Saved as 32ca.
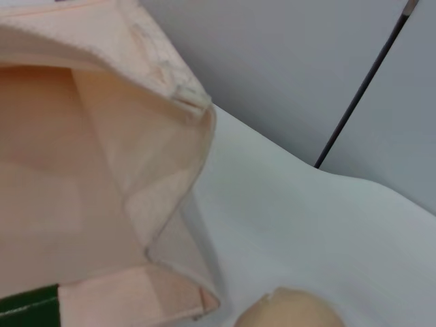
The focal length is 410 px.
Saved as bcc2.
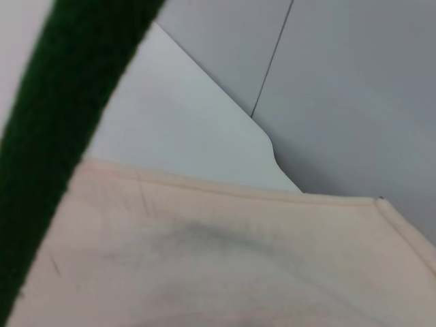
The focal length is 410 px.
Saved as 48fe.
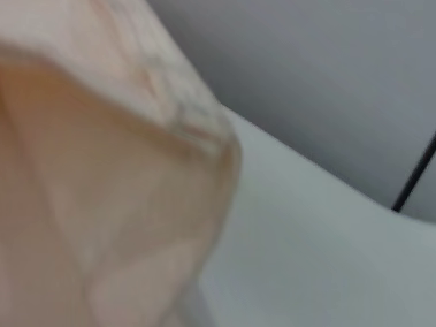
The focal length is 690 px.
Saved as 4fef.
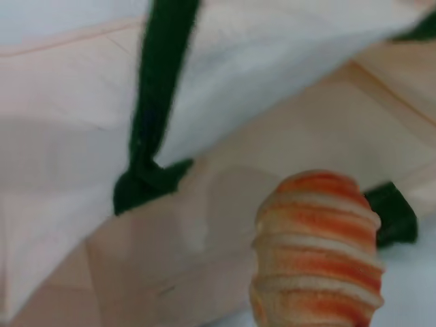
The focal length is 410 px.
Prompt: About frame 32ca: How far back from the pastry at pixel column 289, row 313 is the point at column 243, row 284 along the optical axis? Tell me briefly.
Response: My estimate is 5.2 centimetres.

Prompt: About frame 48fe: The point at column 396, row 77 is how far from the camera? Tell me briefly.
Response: 28.9 centimetres, roughly.

